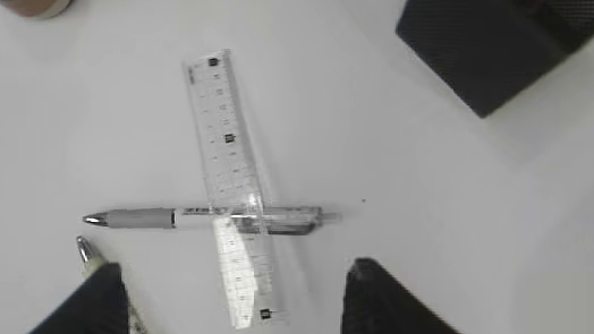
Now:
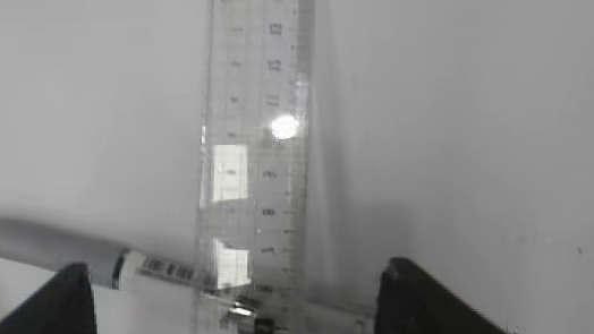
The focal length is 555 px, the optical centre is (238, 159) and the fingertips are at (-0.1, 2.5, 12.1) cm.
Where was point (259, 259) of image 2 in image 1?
[236, 192]
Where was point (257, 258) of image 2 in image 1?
[236, 192]
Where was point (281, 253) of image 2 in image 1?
[246, 186]
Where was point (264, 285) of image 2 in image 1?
[243, 203]
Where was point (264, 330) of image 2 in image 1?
[248, 222]
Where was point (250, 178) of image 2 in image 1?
[224, 158]
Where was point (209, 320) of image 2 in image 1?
[221, 226]
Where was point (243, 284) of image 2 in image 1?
[233, 206]
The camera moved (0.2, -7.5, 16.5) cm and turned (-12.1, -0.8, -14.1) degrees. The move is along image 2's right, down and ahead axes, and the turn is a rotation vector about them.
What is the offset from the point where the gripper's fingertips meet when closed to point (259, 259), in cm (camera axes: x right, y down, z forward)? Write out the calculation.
Match in image 1: (236, 192)
Lens distortion: small
Without the rotation = (236, 192) rotated by (12.1, 0.8, 14.1) degrees = (250, 75)
Parallax in y = 75 - 259 = -184 px
Pixels from centre = 75 - 159 = -84 px
Depth = (focal length × move down - pixels from centre × move ahead) / parallax = (555 × (-7.5) - (-84) × 16.5) / (-184) = (-4162.5 - (-1386)) / (-184) = -2776.5 / (-184) = 15.1 cm
Right of the camera = (x - centre x) × depth / focal length = (259 - 238) × 15.1 / 555 = 0.6 cm
Down from the camera = (y - centre y) × depth / focal length = (259 - 159) × 15.1 / 555 = 2.7 cm
From the fingertips = (right, down, depth) - fingertips = (0.6, 2.7, 15.1) - (-0.1, 2.5, 12.1) = (0.7, 0.2, 3.0) cm
If I closed now, would that point be between the fingertips? no
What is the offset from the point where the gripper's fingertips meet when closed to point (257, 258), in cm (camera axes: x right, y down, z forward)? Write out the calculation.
Match in image 1: (236, 192)
Lens distortion: small
Without the rotation = (236, 192) rotated by (12.1, 0.8, 14.1) degrees = (250, 75)
Parallax in y = 75 - 258 = -183 px
Pixels from centre = 75 - 159 = -84 px
Depth = (focal length × move down - pixels from centre × move ahead) / parallax = (555 × (-7.5) - (-84) × 16.5) / (-183) = (-4162.5 - (-1386)) / (-183) = -2776.5 / (-183) = 15.2 cm
Right of the camera = (x - centre x) × depth / focal length = (257 - 238) × 15.2 / 555 = 0.5 cm
Down from the camera = (y - centre y) × depth / focal length = (258 - 159) × 15.2 / 555 = 2.7 cm
From the fingertips = (right, down, depth) - fingertips = (0.5, 2.7, 15.2) - (-0.1, 2.5, 12.1) = (0.6, 0.2, 3.1) cm
If I closed now, would that point be between the fingertips? no
